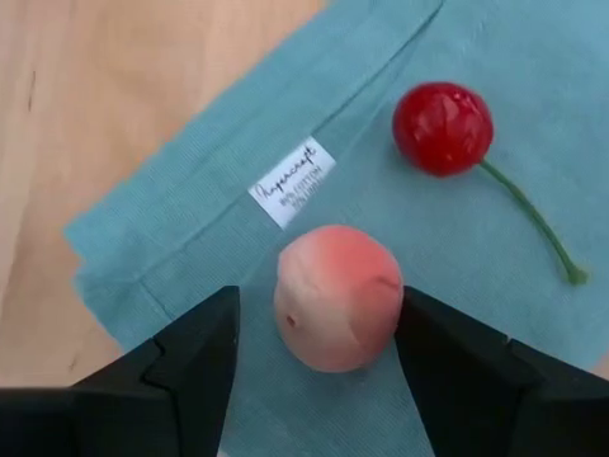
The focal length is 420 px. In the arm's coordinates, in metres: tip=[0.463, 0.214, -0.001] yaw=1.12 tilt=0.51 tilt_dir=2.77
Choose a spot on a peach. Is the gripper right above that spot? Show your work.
Peach: at (336, 312)
Going straight down, the gripper lands at: (323, 301)
Gap right in the picture: about 0.002 m
Gap up in the picture: about -0.002 m
Picture right, in the arm's axes = (cos(yaw), sin(yaw)) = (cos(1.12), sin(1.12)) = (0.436, 0.900)
Picture up, in the arm's axes = (-sin(yaw), cos(yaw)) = (-0.900, 0.436)
Move = gap right * picture right + gap up * picture up = 0.002 * (0.436, 0.900) + (-0.002) * (-0.900, 0.436) = (0.003, 0.001) m
Goal = tip + move = (0.463, 0.214) + (0.003, 0.001) = (0.466, 0.215) m
Length of the move = sqrt(0.003^2 + 0.001^2) = 0.003 m
Lined up (within 0.02 m)? 0.003 < 0.02, so yes
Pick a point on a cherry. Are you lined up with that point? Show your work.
Cherry: at (443, 130)
Going straight down, the gripper lands at: (323, 301)
Gap right in the picture: about 0.030 m
Gap up in the picture: about 0.042 m
Picture right, in the arm's axes = (cos(yaw), sin(yaw)) = (cos(1.12), sin(1.12)) = (0.436, 0.900)
Picture up, in the arm's axes = (-sin(yaw), cos(yaw)) = (-0.900, 0.436)
Move = gap right * picture right + gap up * picture up = 0.030 * (0.436, 0.900) + 0.042 * (-0.900, 0.436) = (-0.025, 0.045) m
Goal = tip + move = (0.463, 0.214) + (-0.025, 0.045) = (0.438, 0.259) m
Length of the move = sqrt((-0.025)^2 + 0.045^2) = 0.051 m
Lined up (within 0.02 m)? 0.051 >= 0.02, so no
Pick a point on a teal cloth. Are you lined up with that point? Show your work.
Teal cloth: at (591, 127)
Going straight down, the gripper lands at: (323, 301)
Gap right in the picture: about 0.074 m
Gap up in the picture: about 0.047 m
Picture right, in the arm's axes = (cos(yaw), sin(yaw)) = (cos(1.12), sin(1.12)) = (0.436, 0.900)
Picture up, in the arm's axes = (-sin(yaw), cos(yaw)) = (-0.900, 0.436)
Move = gap right * picture right + gap up * picture up = 0.074 * (0.436, 0.900) + 0.047 * (-0.900, 0.436) = (-0.010, 0.087) m
Goal = tip + move = (0.463, 0.214) + (-0.010, 0.087) = (0.453, 0.301) m
Length of the move = sqrt((-0.010)^2 + 0.087^2) = 0.088 m
Lined up (within 0.02 m)? 0.088 >= 0.02, so no
